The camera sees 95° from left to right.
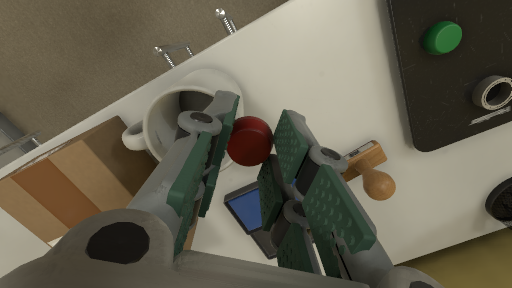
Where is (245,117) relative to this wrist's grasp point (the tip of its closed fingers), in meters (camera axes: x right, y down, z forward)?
(-0.002, -0.021, 0.010)

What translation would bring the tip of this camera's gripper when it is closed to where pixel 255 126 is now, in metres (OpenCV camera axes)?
(0.003, -0.015, 0.003)

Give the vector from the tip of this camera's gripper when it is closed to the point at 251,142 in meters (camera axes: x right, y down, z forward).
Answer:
(0.001, -0.006, 0.005)

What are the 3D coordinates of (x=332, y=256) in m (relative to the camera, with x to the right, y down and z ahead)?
(0.022, 0.032, 0.067)

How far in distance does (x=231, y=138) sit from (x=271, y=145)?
0.02 m

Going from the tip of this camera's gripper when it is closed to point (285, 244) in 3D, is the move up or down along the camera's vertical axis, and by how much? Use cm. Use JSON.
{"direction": "down", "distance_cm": 3.6}

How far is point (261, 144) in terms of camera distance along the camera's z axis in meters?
0.14

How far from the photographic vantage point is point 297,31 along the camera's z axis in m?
0.24

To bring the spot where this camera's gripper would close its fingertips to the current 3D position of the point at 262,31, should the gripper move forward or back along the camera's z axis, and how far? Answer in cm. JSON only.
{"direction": "forward", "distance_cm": 11.5}

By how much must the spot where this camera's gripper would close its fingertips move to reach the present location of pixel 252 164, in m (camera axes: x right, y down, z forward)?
(0.002, 0.007, 0.011)

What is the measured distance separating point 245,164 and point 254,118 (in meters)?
0.03

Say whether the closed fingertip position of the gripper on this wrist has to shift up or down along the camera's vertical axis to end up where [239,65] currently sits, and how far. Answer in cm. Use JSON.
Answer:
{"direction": "up", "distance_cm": 9.1}

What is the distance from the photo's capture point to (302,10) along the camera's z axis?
23.7 cm

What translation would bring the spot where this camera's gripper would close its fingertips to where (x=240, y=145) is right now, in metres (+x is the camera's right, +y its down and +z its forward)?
(-0.005, -0.005, 0.005)

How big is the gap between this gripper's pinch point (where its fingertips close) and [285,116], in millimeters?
29

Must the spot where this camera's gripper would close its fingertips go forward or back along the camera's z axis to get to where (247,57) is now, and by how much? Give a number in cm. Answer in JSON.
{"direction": "forward", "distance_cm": 12.6}

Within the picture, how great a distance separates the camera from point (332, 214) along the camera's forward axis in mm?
72

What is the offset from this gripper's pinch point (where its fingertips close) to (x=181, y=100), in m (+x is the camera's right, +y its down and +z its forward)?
(-0.080, -0.054, 0.137)

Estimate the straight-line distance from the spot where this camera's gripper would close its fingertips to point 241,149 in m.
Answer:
0.008

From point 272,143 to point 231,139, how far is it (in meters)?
0.03
